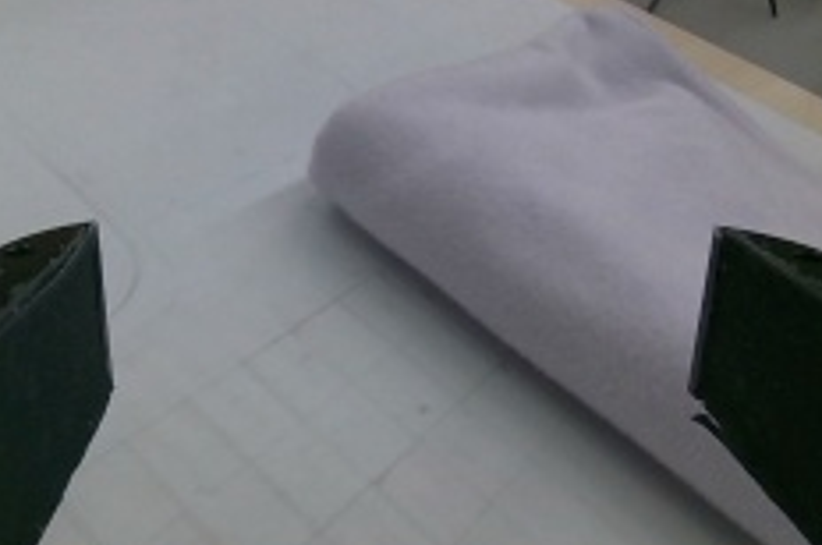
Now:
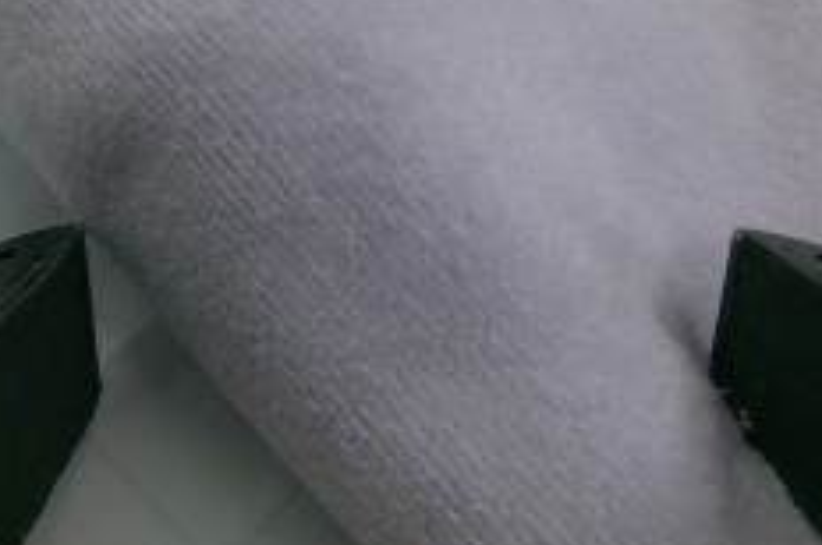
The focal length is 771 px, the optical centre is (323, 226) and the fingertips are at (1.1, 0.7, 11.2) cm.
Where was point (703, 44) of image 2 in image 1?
[655, 181]
